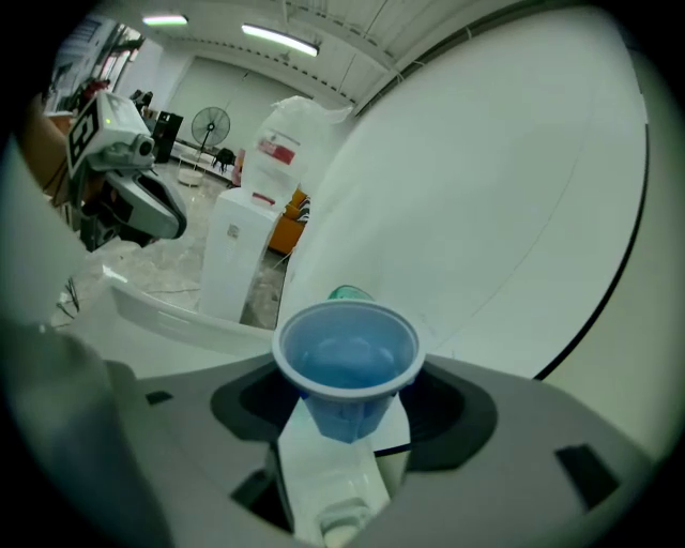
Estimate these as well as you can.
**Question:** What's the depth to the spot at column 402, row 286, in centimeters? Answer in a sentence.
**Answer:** The estimated depth of the spot at column 402, row 286 from the camera is 28.2 cm.

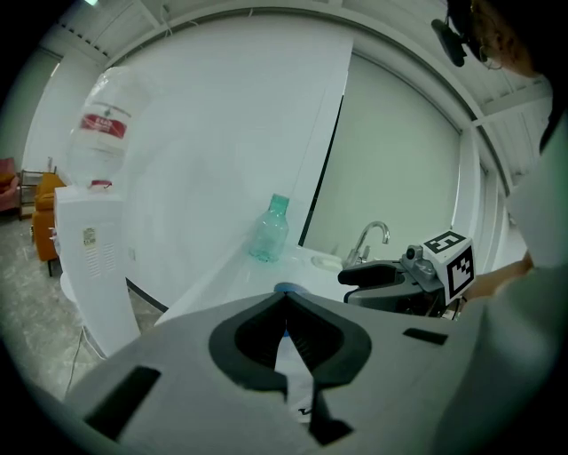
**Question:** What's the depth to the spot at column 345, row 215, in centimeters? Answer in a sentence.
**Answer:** The estimated depth of the spot at column 345, row 215 from the camera is 72.5 cm.

